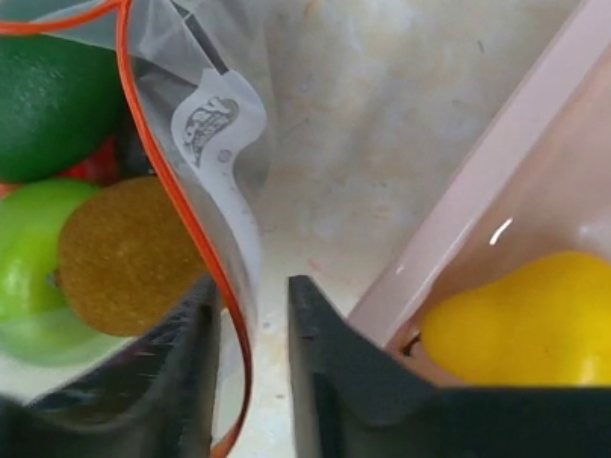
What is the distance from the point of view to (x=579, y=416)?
0.035 m

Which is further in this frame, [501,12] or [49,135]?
[501,12]

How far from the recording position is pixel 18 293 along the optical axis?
21.0cm

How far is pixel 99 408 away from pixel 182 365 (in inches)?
0.79

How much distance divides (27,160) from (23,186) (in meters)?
0.013

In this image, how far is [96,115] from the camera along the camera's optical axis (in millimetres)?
232

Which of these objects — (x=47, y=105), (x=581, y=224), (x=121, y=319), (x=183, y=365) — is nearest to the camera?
(x=183, y=365)

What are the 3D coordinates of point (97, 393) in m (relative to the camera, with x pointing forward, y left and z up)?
(0.077, 0.027, -0.022)

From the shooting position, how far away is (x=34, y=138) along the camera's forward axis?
225 millimetres

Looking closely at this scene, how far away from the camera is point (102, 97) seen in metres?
0.230

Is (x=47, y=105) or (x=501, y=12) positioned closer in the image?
(x=47, y=105)

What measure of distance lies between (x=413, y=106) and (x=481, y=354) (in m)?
0.130

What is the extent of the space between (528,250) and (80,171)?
21.4cm

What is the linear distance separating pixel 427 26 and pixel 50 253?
0.706ft

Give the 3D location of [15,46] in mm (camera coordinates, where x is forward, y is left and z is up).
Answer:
(217, 111, 70)

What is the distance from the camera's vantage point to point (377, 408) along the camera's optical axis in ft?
0.236

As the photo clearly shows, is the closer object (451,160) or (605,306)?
(605,306)

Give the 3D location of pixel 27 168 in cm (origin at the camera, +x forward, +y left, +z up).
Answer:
(23.2, 11.3, 2.4)

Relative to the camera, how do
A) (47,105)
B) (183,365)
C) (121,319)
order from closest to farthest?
(183,365) < (121,319) < (47,105)

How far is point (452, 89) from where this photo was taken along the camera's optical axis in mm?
304

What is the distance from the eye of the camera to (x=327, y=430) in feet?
0.240

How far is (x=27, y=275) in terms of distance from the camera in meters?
0.210
